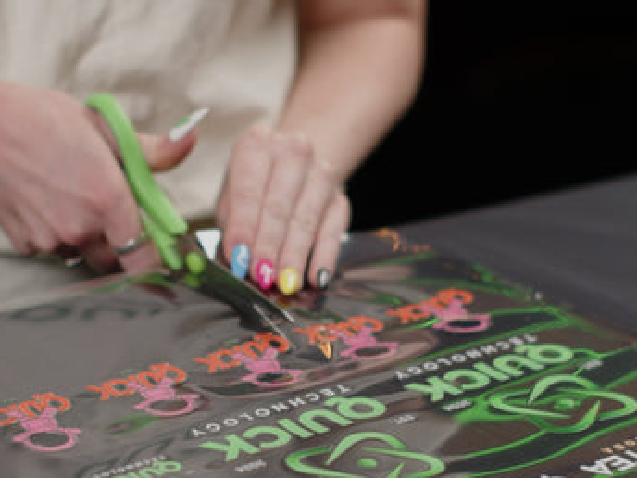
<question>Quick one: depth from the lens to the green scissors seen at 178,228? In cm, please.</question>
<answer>~97.1cm.</answer>
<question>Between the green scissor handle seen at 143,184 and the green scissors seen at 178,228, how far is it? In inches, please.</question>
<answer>~1.6in.</answer>
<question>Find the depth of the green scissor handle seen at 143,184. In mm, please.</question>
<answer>~994mm.</answer>
